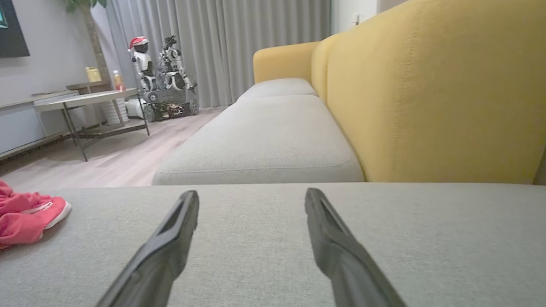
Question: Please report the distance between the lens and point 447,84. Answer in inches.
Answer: Maybe 19.7 in.

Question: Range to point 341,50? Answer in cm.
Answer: Estimated at 108.4 cm.

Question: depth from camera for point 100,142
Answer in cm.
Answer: Its depth is about 243.5 cm.

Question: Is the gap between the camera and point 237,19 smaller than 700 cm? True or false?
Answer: true

